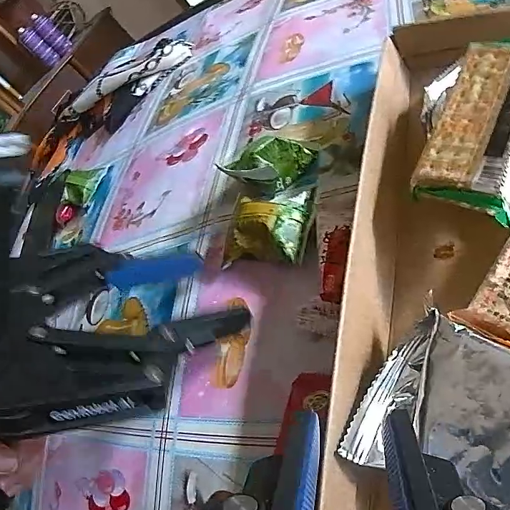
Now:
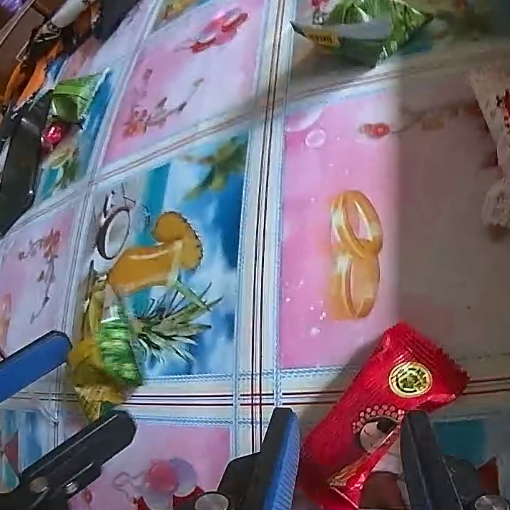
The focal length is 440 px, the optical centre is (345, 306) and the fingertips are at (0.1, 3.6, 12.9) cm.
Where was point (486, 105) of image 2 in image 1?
[319, 239]
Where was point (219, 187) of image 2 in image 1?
[165, 283]
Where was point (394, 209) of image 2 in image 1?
[260, 313]
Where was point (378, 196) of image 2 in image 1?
[253, 303]
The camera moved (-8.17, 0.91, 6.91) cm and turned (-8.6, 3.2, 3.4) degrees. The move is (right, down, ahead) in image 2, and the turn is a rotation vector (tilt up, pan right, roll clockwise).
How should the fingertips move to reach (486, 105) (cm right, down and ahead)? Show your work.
In image 1: (319, 239)
Lens distortion: too large to triangulate
Depth by eye ≈ 14.9 cm
Right of the camera ≈ 5.4 cm
Down from the camera ≈ -7.7 cm
Offset = (right, down, depth) − fingertips = (5.4, -7.7, 14.9) − (0.1, 3.6, 12.9) = (5.3, -11.3, 2.0) cm
Is that point where the fingertips would close? no
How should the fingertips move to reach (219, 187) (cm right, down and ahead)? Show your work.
In image 1: (165, 283)
Lens distortion: too large to triangulate
Depth by eye ≈ 20.9 cm
Right of the camera ≈ -6.3 cm
Down from the camera ≈ -6.0 cm
Offset = (right, down, depth) − fingertips = (-6.3, -6.0, 20.9) − (0.1, 3.6, 12.9) = (-6.4, -9.6, 8.0) cm
Is that point where the fingertips would close? no
